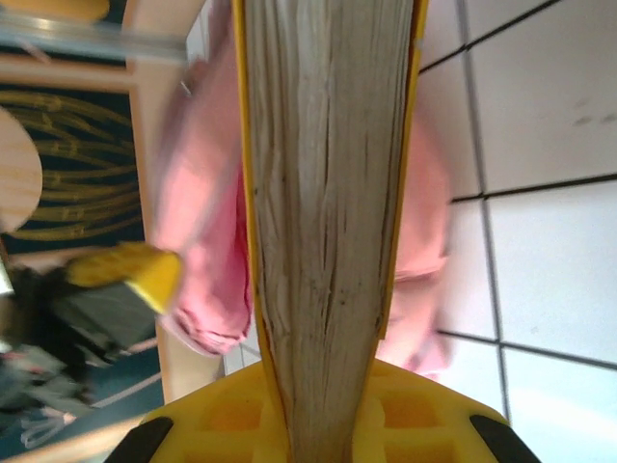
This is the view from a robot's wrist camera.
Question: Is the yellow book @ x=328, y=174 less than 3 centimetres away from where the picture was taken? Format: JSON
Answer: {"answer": false}

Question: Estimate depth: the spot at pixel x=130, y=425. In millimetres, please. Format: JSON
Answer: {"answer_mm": 749}

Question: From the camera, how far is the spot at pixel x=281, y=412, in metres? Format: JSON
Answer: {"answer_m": 0.063}

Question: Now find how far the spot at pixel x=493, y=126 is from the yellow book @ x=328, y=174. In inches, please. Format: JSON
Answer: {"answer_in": 9.1}

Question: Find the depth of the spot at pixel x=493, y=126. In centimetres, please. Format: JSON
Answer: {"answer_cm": 24.2}

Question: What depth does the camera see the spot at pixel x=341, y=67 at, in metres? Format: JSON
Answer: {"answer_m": 0.049}

